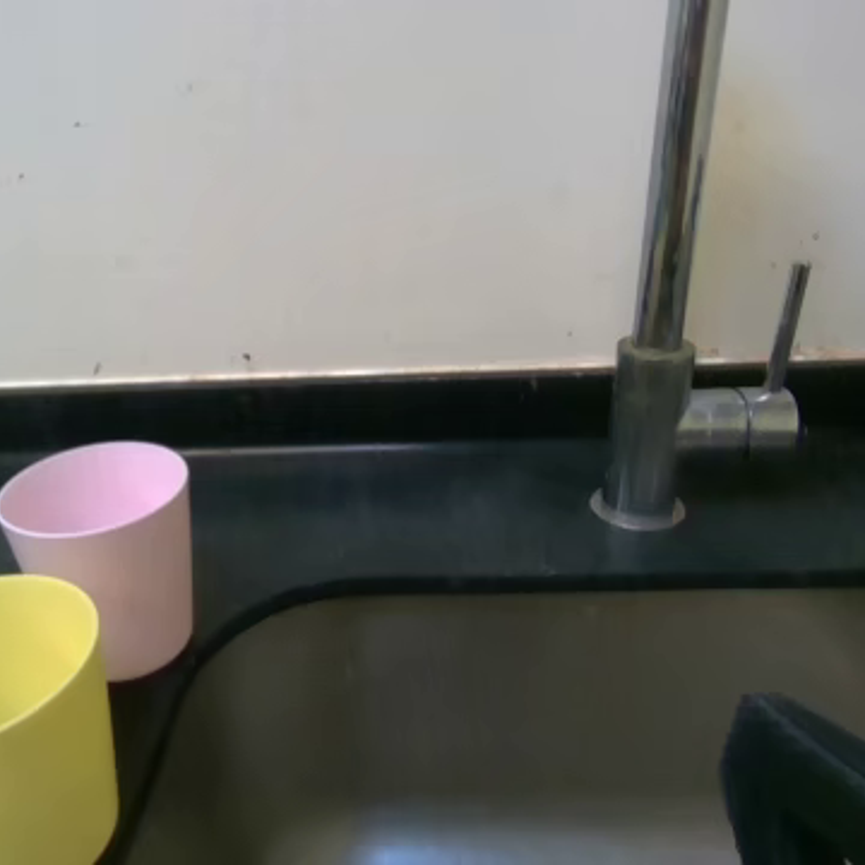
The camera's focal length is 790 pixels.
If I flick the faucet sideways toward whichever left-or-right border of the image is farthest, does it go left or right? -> Left.
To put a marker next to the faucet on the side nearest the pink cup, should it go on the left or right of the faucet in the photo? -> Left.
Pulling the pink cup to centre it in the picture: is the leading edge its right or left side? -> Right.
